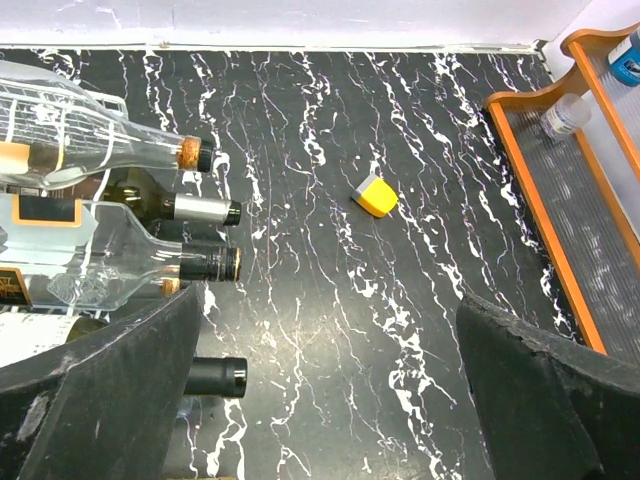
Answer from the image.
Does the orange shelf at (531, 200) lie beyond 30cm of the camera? yes
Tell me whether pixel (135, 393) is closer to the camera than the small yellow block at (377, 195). yes
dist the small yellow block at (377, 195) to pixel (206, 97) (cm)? It's about 26.3cm.
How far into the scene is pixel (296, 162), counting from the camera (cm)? Around 58.4cm.
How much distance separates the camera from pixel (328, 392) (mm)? That's 477mm.
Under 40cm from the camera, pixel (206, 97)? no
